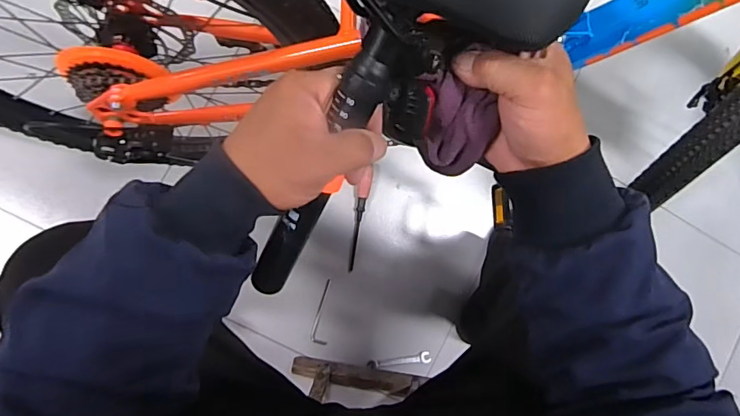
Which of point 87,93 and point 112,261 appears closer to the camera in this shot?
point 112,261

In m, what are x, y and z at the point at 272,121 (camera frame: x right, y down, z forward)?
(-0.060, -0.054, 0.306)

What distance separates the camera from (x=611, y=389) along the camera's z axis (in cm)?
34.1

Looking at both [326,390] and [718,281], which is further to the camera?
[718,281]

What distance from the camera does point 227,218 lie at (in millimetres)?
304

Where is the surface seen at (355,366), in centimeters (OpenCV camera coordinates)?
(-2.5, 29.6, 88.7)

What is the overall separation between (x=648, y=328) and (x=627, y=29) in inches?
12.57

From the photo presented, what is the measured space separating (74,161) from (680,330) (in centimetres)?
89.9

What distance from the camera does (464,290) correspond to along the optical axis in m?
0.929

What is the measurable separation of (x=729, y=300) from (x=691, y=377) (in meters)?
0.861

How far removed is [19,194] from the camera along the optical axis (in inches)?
32.77

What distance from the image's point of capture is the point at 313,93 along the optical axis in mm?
311

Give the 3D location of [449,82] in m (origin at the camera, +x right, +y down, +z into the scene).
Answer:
(0.056, -0.087, 0.334)

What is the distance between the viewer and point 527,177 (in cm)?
39.3

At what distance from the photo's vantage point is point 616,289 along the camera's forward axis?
0.328 meters

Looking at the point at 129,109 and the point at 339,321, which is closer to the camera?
the point at 129,109

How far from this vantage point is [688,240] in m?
0.992

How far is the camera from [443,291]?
3.052ft

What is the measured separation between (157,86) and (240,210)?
0.293m

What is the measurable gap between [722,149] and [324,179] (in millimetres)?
520

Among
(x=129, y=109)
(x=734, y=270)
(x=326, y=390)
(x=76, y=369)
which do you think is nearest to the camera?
(x=76, y=369)

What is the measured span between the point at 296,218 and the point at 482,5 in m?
0.191

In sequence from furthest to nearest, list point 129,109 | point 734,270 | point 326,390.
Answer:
point 734,270, point 326,390, point 129,109
